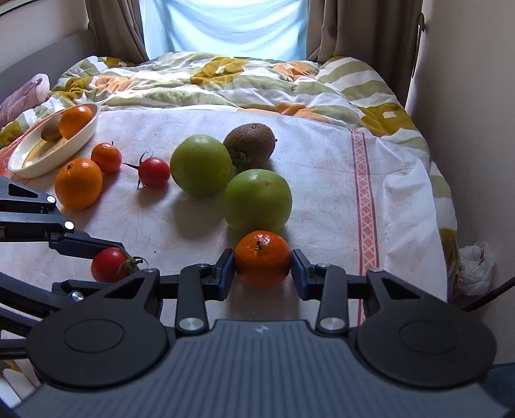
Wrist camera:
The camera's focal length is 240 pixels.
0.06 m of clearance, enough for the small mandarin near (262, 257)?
yes
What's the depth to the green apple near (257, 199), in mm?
approx. 164 mm
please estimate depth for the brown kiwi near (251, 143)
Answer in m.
approx. 0.222 m
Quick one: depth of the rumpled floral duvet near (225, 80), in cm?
approx. 83.7 cm
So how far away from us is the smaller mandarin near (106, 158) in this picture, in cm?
approx. 22.6 cm
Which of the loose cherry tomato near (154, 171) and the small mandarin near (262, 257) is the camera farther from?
the loose cherry tomato
